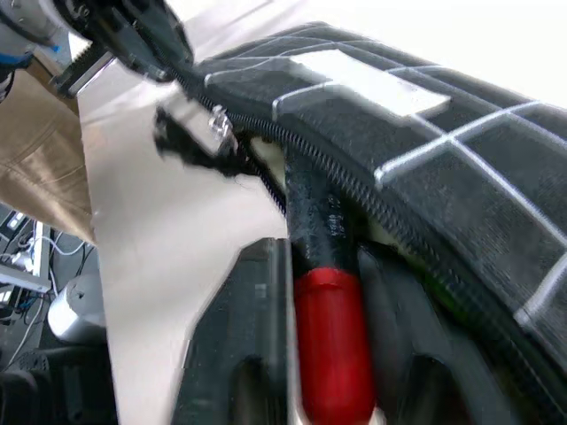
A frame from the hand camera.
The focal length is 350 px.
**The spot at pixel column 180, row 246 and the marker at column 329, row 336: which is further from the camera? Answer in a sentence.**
It's the spot at pixel column 180, row 246.

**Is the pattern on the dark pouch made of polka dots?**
No, it's white grid lines.

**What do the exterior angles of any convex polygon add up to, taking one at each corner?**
They add up to 360 degrees.

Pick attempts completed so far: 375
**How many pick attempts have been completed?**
375 pick attempts have been completed so far.

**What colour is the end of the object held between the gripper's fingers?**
Red.

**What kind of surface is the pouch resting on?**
A pale tabletop.

